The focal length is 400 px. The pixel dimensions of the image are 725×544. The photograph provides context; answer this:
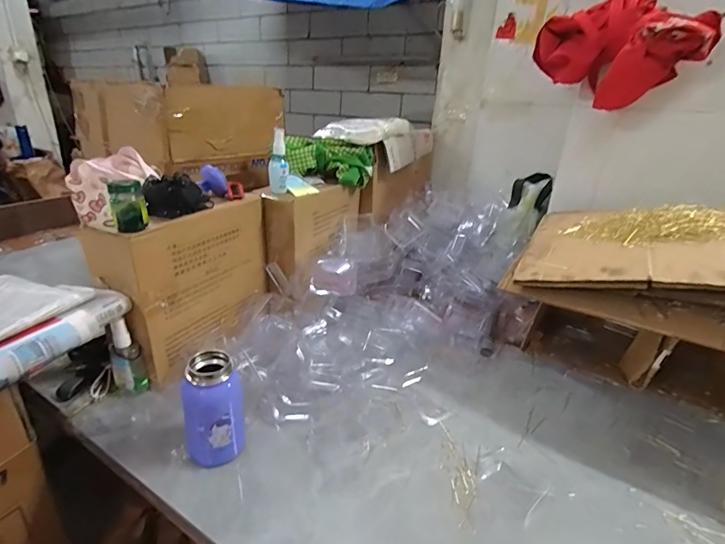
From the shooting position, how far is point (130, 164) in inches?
30.69

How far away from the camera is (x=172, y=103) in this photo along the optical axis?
0.81 m

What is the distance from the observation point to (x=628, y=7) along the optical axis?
2.431 feet

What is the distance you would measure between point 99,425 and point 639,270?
2.682ft

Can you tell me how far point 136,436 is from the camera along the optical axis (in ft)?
1.86

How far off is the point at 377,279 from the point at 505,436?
1.345ft

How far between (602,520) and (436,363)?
0.32 meters

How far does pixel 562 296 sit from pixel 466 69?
0.77 m

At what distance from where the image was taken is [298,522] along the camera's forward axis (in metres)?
0.47

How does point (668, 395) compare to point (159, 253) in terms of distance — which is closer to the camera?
point (159, 253)

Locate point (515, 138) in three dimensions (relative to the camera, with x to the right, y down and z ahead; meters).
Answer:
(0.429, -0.381, 1.154)

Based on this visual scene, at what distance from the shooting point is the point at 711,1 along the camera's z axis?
0.77 m

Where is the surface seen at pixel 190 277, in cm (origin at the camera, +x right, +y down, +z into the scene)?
(-28.9, 0.8, 65.1)

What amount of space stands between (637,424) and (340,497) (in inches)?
19.44

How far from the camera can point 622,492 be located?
54.2 centimetres

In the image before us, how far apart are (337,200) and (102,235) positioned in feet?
1.55

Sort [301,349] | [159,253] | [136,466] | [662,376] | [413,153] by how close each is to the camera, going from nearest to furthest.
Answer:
[136,466] → [159,253] → [301,349] → [662,376] → [413,153]

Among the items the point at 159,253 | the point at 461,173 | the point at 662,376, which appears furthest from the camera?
the point at 461,173

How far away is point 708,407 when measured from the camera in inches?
28.59

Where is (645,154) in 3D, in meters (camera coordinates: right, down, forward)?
(0.607, -0.255, 0.892)

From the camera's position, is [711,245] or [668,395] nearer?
[711,245]

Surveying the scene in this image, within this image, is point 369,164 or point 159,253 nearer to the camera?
point 159,253

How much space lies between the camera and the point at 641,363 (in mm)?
739
